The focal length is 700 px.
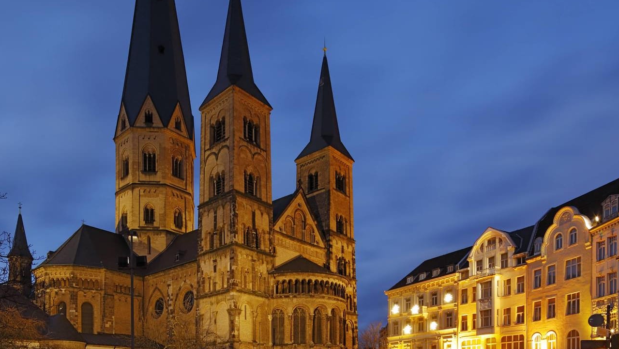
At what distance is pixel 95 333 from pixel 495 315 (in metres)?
36.2

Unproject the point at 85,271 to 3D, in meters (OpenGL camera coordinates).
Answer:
(-21.74, -9.45, -67.22)

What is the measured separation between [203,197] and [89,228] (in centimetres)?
1526

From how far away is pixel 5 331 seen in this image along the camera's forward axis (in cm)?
3555

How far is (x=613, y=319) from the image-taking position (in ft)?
143

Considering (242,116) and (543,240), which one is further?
(242,116)

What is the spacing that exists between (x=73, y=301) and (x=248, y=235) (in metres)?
18.7

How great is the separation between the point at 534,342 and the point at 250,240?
24.2 m

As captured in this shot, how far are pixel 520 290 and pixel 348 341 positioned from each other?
19.1 meters

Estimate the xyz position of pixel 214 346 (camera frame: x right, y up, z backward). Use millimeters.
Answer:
(-7810, -13972, -57398)

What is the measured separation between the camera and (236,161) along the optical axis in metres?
62.8

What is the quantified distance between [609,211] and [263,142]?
3259 centimetres

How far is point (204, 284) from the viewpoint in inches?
2424

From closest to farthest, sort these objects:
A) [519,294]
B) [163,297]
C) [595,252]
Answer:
[595,252] → [519,294] → [163,297]

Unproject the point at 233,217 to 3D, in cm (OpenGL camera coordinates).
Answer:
(-665, -371, -6057)

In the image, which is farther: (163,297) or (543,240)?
(163,297)

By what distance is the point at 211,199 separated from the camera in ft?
209

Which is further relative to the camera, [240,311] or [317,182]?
[317,182]

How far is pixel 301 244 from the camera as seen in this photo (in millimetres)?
69284

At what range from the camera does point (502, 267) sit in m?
60.5

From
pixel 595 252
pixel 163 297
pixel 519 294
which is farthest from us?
pixel 163 297

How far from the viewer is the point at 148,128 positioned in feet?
254

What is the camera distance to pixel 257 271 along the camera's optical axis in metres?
61.1
